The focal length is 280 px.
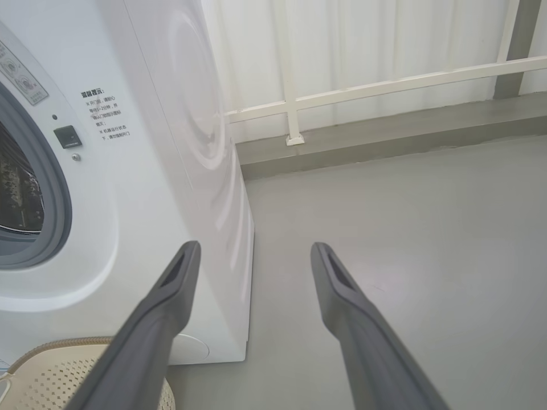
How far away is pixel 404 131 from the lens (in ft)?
3.737

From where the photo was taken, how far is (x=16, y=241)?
0.390 m

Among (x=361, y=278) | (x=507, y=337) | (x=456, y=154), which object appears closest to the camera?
(x=507, y=337)

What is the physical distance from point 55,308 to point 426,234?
81.0 cm

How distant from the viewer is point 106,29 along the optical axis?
0.221m

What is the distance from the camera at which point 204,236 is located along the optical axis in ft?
1.211

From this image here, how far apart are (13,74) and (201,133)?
23.2 cm

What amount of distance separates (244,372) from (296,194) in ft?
2.093

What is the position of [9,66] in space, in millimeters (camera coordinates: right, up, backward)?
(-249, 132, -243)

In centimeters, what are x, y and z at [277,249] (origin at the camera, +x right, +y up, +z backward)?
(0.9, -12.5, -78.0)

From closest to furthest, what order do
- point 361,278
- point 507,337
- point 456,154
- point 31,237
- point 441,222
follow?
point 31,237, point 507,337, point 361,278, point 441,222, point 456,154

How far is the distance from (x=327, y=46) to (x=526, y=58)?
28.63 inches

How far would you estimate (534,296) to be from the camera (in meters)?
0.546

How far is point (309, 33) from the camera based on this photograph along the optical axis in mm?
1081

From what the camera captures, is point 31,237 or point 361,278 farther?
point 361,278

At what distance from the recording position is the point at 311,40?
3.591 feet

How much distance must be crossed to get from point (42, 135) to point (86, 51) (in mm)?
119

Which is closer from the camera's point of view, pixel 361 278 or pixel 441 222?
pixel 361 278

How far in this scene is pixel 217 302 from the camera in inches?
15.63

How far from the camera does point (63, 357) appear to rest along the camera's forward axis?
44.8 centimetres

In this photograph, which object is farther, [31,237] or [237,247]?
[237,247]

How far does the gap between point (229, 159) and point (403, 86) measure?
33.65 inches

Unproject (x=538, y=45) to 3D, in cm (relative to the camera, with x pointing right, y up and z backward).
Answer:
(95.7, 57.9, -109.0)
